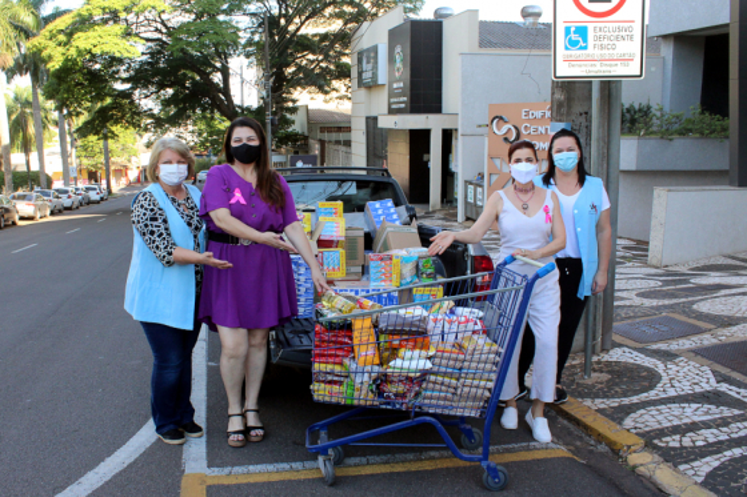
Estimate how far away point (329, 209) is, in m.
5.395
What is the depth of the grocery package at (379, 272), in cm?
457.8
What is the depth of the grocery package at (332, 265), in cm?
486.7
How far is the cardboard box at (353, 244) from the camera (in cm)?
510.9
